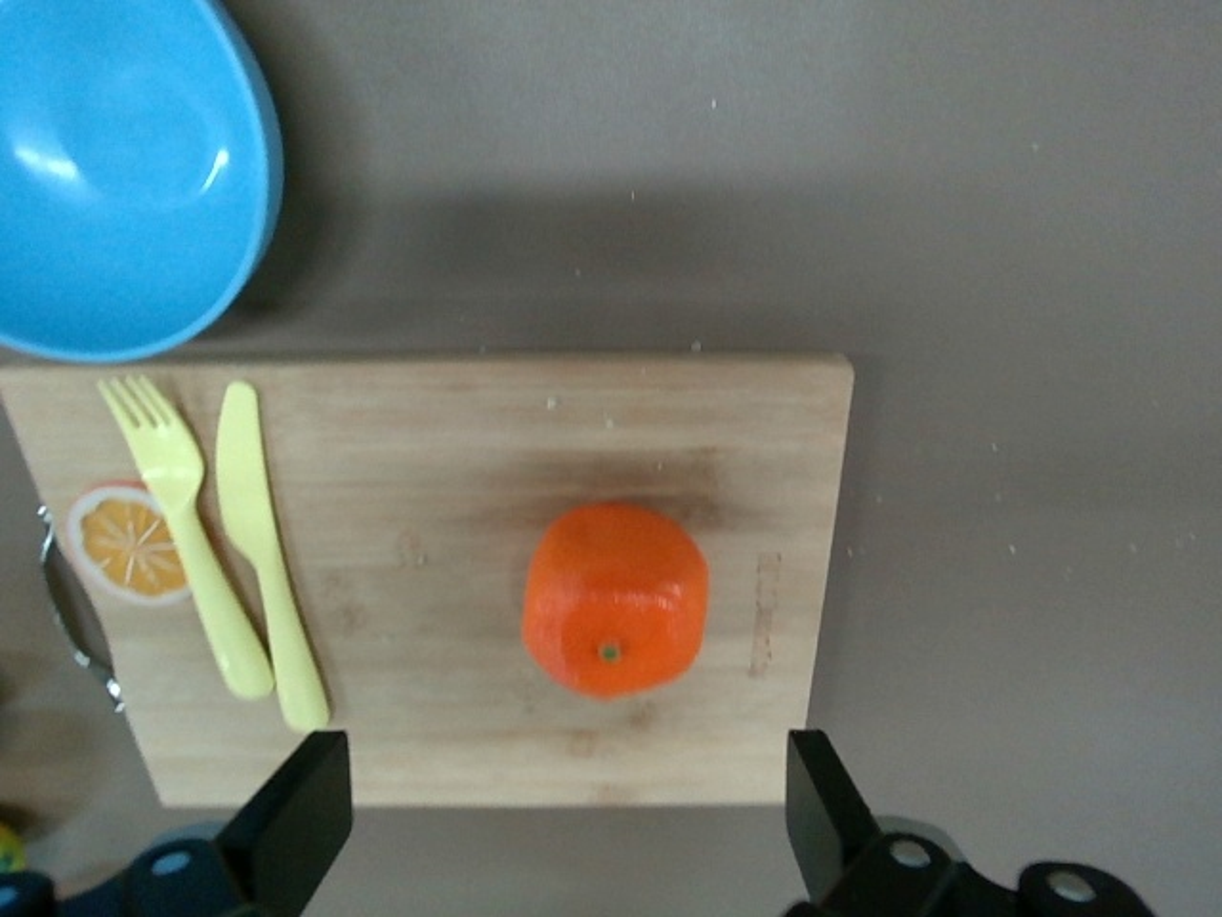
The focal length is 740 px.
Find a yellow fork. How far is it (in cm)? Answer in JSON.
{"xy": [182, 514], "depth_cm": 29.8}
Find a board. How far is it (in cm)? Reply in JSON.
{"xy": [440, 499], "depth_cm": 30.4}
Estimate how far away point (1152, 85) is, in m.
0.26
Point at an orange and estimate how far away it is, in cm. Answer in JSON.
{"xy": [617, 600], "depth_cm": 26.1}
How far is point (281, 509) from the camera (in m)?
0.30
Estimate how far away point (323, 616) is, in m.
0.33
